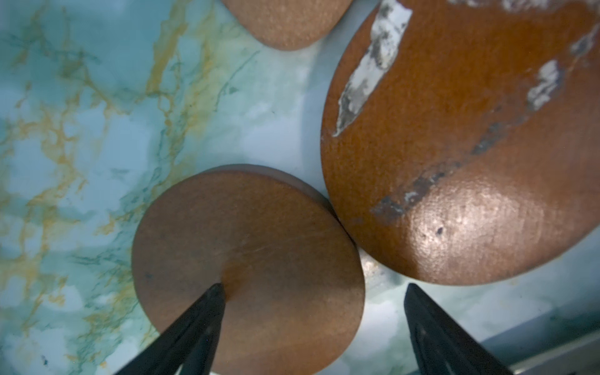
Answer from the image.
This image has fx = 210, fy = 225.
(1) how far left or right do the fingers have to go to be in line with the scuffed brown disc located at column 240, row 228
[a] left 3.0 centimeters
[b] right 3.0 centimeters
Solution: a
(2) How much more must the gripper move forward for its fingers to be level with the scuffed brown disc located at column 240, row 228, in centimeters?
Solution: 0.9 centimeters
